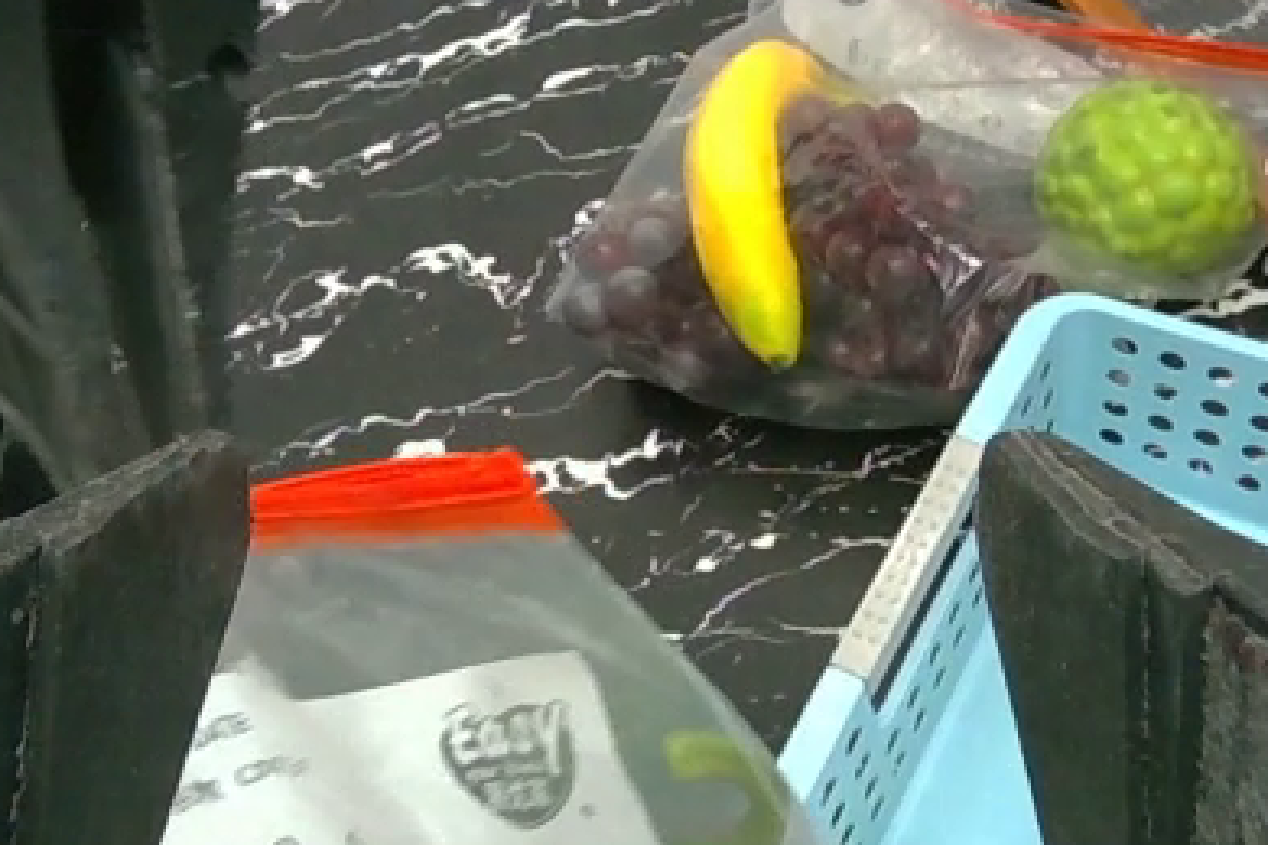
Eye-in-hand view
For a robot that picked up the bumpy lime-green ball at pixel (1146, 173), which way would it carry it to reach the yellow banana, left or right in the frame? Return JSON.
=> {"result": "left"}
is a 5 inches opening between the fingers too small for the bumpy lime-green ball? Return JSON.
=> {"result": false}
